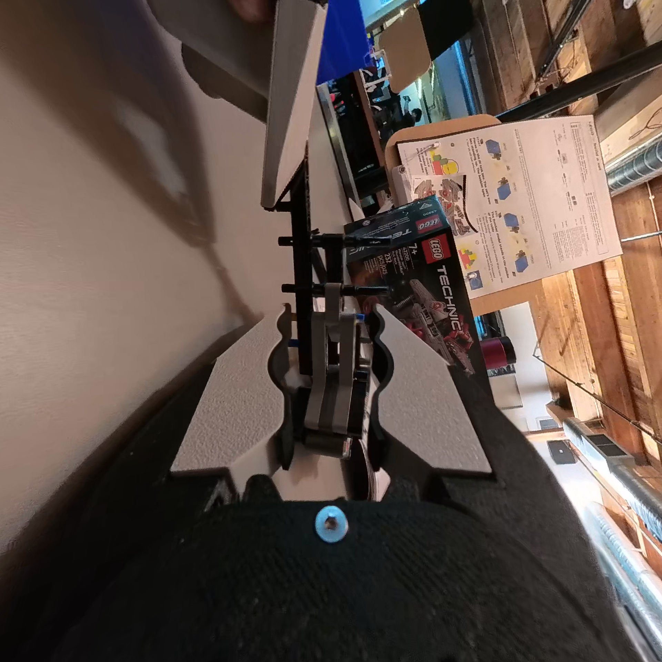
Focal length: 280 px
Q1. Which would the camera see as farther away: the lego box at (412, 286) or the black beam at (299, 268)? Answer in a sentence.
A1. Depth comparison of the lego box at (412, 286) and the black beam at (299, 268): the farther is the lego box.

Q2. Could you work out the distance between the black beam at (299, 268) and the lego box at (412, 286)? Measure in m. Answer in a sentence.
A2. In the real scene, the black beam at (299, 268) and the lego box at (412, 286) are separated by 0.266m, point to point.

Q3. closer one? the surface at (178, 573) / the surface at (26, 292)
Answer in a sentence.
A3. Comparing how far the surface at (178, 573) and the surface at (26, 292) are from the camera, the nearer is the surface at (178, 573).

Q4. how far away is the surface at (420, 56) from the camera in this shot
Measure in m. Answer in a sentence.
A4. Measured from the camera, the surface at (420, 56) is 1.542m away.

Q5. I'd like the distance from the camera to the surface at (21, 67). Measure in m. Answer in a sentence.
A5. The picture puts the surface at (21, 67) at a depth of 0.081m.

